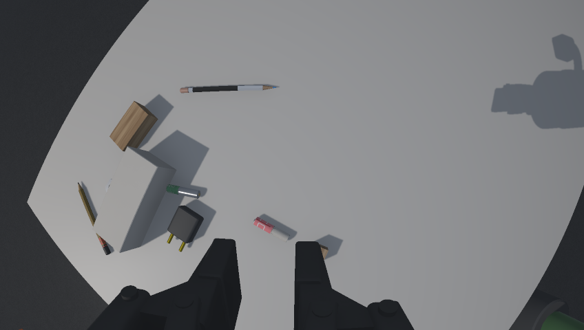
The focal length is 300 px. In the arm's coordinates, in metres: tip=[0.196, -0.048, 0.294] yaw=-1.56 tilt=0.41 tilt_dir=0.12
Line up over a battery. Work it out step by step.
Battery: pixel (271, 229)
Going straight down, the gripper lands at: (300, 214)
Error right in the picture ≈ -0.032 m
Error up in the picture ≈ -0.018 m
Picture right, in the arm's axes = (cos(yaw), sin(yaw)) = (cos(-1.56), sin(-1.56)) = (0.011, -1.000)
Picture up, in the arm's axes = (-sin(yaw), cos(yaw)) = (1.000, 0.011)
Move = error right · picture right + error up · picture up = -0.032 · (0.011, -1.000) + (-0.018) · (1.000, 0.011) = (-0.018, 0.032) m
New position = tip + move = (0.196, -0.048) + (-0.018, 0.032) = (0.178, -0.016) m
Length of the move = √((-0.018)² + 0.032²) = 0.037 m
Lined up before the move (within 0.02 m)? 0.037 ≥ 0.02, so no
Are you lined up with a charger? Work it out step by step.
Charger: pixel (184, 225)
Going straight down, the gripper lands at: (300, 214)
Error right in the picture ≈ -0.136 m
Error up in the picture ≈ -0.018 m
Picture right, in the arm's axes = (cos(yaw), sin(yaw)) = (cos(-1.56), sin(-1.56)) = (0.011, -1.000)
Picture up, in the arm's axes = (-sin(yaw), cos(yaw)) = (1.000, 0.011)
Move = error right · picture right + error up · picture up = -0.136 · (0.011, -1.000) + (-0.018) · (1.000, 0.011) = (-0.019, 0.136) m
New position = tip + move = (0.196, -0.048) + (-0.019, 0.136) = (0.177, 0.088) m
Length of the move = √((-0.019)² + 0.136²) = 0.137 m
Lined up (within 0.02 m)? 0.137 ≥ 0.02, so no
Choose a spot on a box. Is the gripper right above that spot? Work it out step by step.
Box: pixel (132, 199)
Going straight down, the gripper lands at: (300, 214)
Error right in the picture ≈ -0.192 m
Error up in the picture ≈ 0.013 m
Picture right, in the arm's axes = (cos(yaw), sin(yaw)) = (cos(-1.56), sin(-1.56)) = (0.011, -1.000)
Picture up, in the arm's axes = (-sin(yaw), cos(yaw)) = (1.000, 0.011)
Move = error right · picture right + error up · picture up = -0.192 · (0.011, -1.000) + 0.013 · (1.000, 0.011) = (0.011, 0.192) m
New position = tip + move = (0.196, -0.048) + (0.011, 0.192) = (0.207, 0.144) m
Length of the move = √(0.011² + 0.192²) = 0.192 m
Lined up (within 0.02 m)? 0.192 ≥ 0.02, so no
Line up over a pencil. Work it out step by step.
Pencil: pixel (225, 88)
Going straight down, the gripper lands at: (300, 214)
Error right in the picture ≈ -0.094 m
Error up in the picture ≈ 0.154 m
Picture right, in the arm's axes = (cos(yaw), sin(yaw)) = (cos(-1.56), sin(-1.56)) = (0.011, -1.000)
Picture up, in the arm's axes = (-sin(yaw), cos(yaw)) = (1.000, 0.011)
Move = error right · picture right + error up · picture up = -0.094 · (0.011, -1.000) + 0.154 · (1.000, 0.011) = (0.153, 0.096) m
New position = tip + move = (0.196, -0.048) + (0.153, 0.096) = (0.349, 0.048) m
Length of the move = √(0.153² + 0.096²) = 0.181 m
Lined up before the move (within 0.02 m)? 0.181 ≥ 0.02, so no
